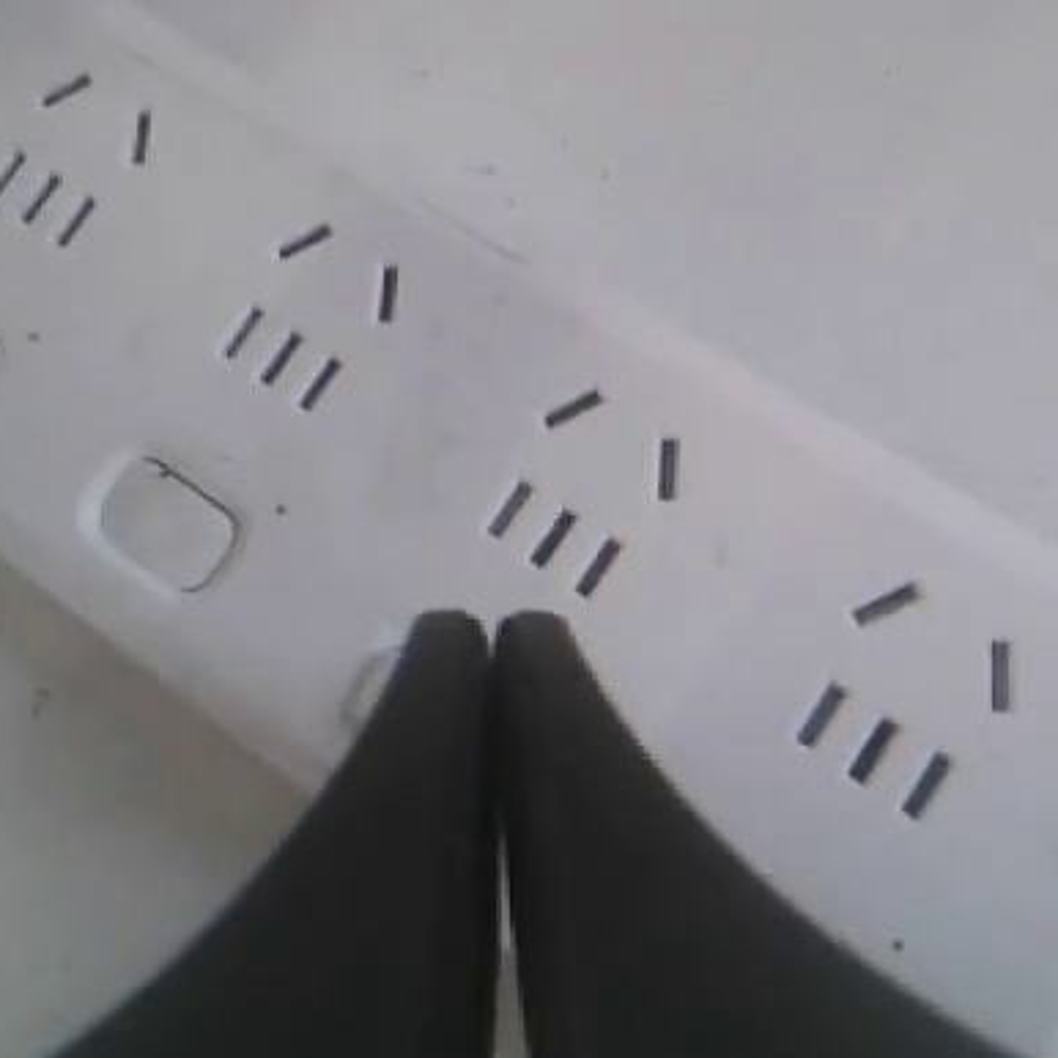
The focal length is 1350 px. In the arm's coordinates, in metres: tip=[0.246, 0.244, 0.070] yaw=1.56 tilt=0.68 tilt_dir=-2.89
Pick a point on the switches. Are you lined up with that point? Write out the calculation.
Switches: pixel (168, 524)
Going straight down, the gripper lands at: (538, 799)
Error right in the image ≈ -0.042 m
Error up in the image ≈ 0.031 m
Image right, in the arm's axes = (cos(yaw), sin(yaw)) = (cos(1.56), sin(1.56)) = (0.011, 1.000)
Image up, in the arm's axes = (-sin(yaw), cos(yaw)) = (-1.000, 0.011)
Move = error right × image right + error up × image up = -0.042 × (0.011, 1.000) + 0.031 × (-1.000, 0.011) = (-0.031, -0.042) m
New position = tip + move = (0.246, 0.244) + (-0.031, -0.042) = (0.215, 0.202) m
Distance to move = √((-0.031)² + (-0.042)²) = 0.052 m
Lined up (within 0.02 m)? 0.052 ≥ 0.02, so no
